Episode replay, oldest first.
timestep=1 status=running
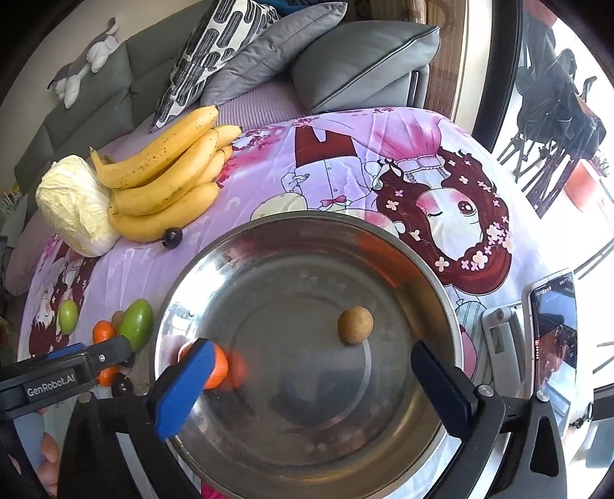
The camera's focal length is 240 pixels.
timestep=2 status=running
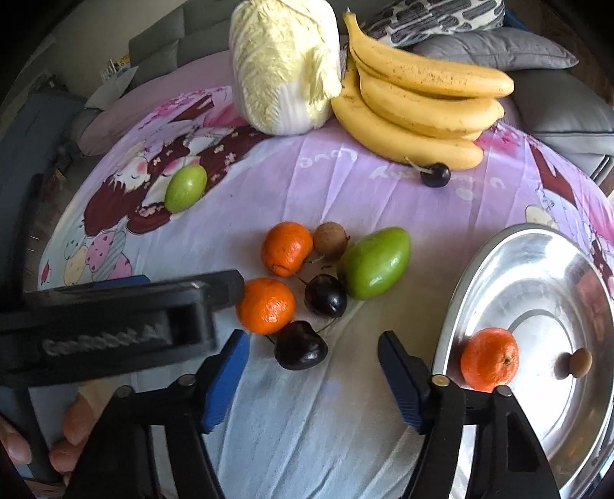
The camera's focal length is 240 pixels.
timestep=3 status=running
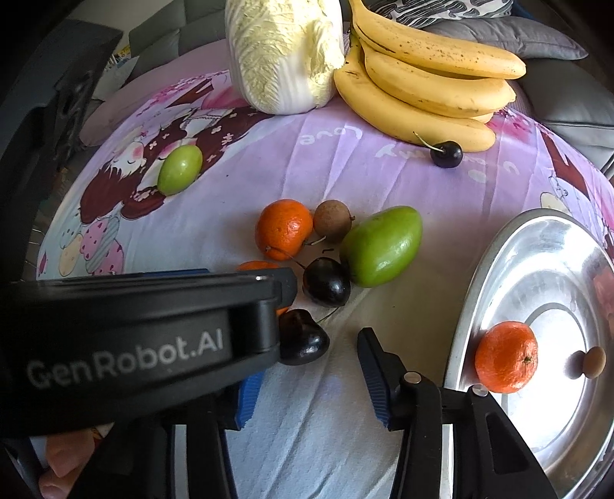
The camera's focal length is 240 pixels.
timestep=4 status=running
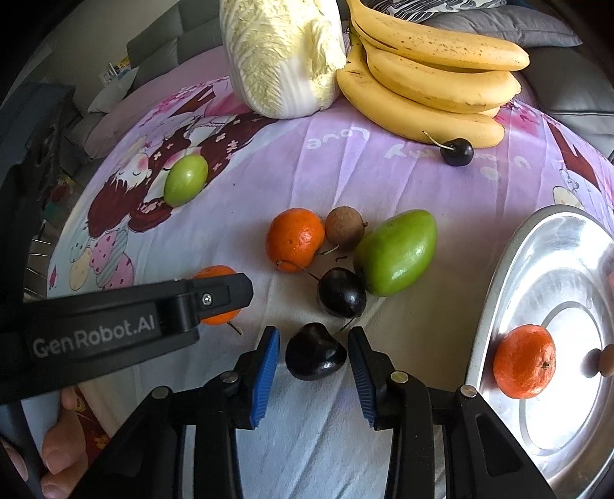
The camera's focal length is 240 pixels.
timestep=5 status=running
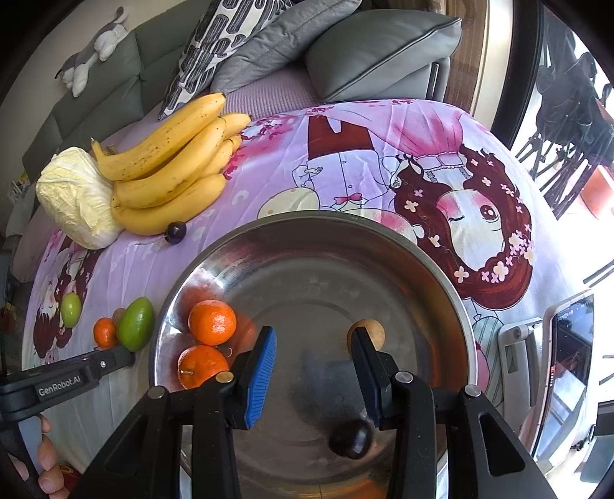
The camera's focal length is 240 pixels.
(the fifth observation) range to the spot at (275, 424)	0.14 metres
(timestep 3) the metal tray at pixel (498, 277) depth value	0.11 metres
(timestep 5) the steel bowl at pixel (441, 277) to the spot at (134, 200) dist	0.31 metres
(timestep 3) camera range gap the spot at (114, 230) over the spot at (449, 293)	0.07 metres
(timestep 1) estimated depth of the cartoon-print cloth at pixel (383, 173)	0.24 metres
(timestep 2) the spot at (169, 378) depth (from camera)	0.14 metres
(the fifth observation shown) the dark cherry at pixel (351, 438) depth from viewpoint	0.12 metres
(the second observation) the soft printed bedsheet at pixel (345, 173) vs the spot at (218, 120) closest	the soft printed bedsheet at pixel (345, 173)
